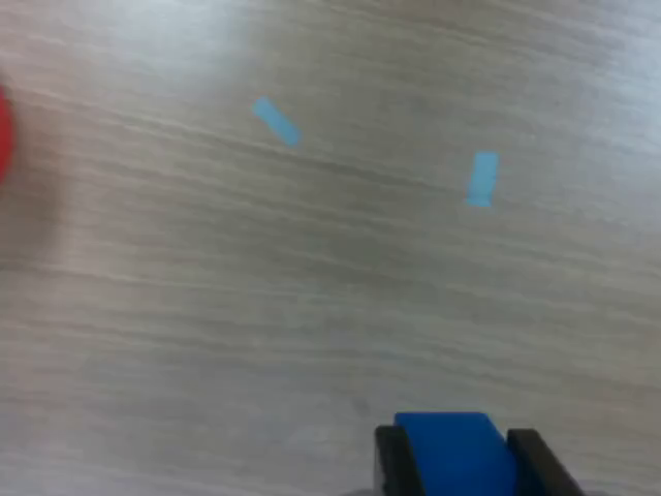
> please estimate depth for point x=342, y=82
26.8 cm
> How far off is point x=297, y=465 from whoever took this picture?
30.6 cm
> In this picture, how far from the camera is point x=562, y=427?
30.5 cm
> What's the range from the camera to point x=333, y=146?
27.3 cm
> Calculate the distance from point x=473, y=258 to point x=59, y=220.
18.4 cm
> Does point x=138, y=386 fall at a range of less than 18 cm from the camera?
Nope
